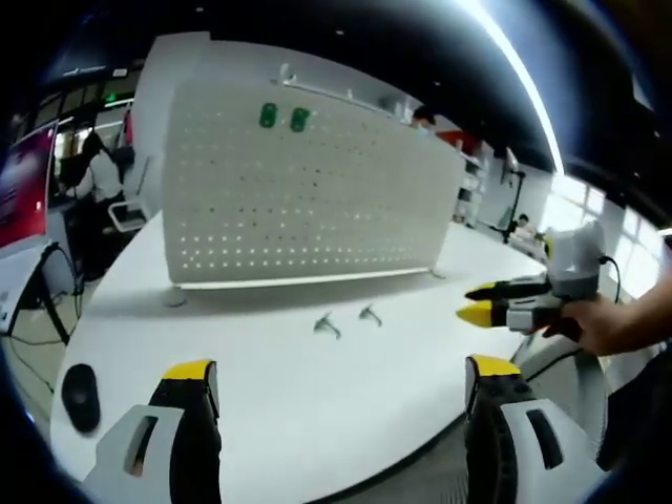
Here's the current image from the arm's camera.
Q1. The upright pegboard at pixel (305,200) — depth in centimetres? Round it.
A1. 39 cm

